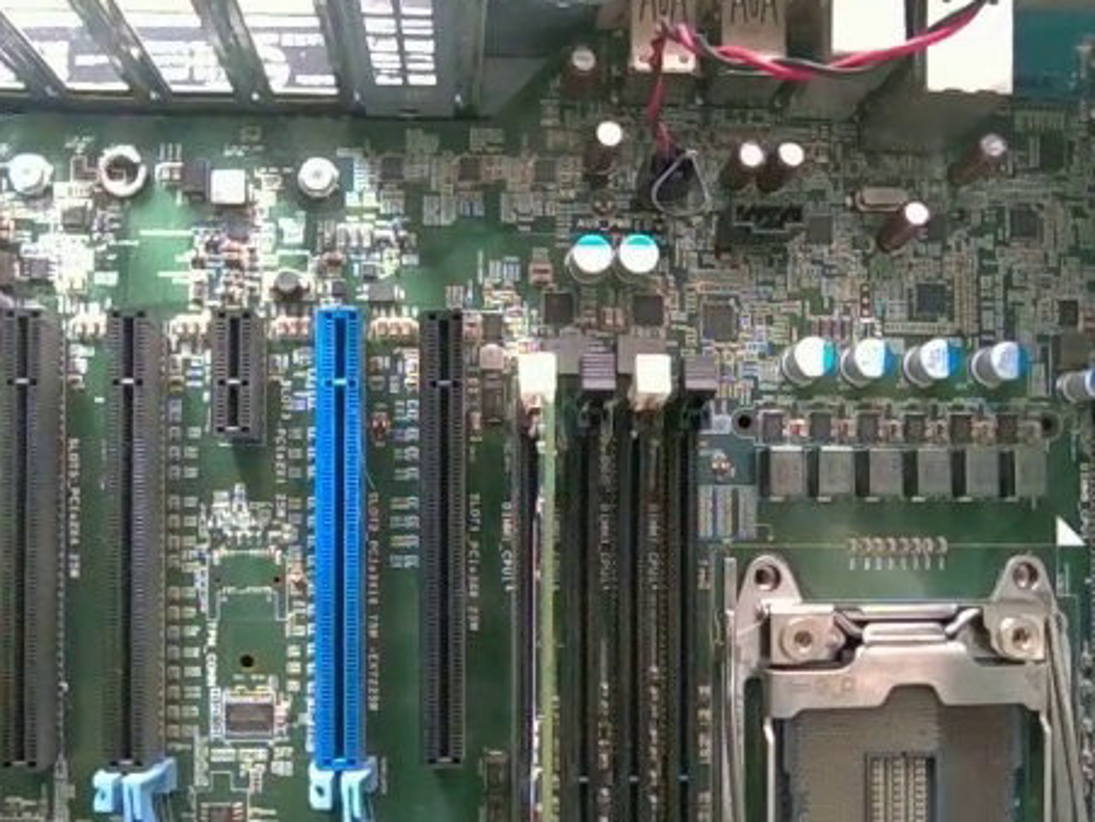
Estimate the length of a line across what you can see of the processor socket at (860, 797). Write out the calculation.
True span ≈ 7.8 cm
Endpoints: (723, 797), (1084, 797)
Span in the image = 1084 - 723 = 361 px
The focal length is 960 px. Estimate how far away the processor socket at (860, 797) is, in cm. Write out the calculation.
Depth = focal length × true span / span in the image = 960 × 7.8 / 361 = 20.7 cm
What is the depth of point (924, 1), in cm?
17.4
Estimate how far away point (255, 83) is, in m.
0.186
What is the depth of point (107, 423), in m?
0.192
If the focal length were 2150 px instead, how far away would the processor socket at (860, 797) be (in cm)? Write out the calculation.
Depth = focal length × true span / span in the image = 2150 × 7.8 / 361 = 46.5 cm
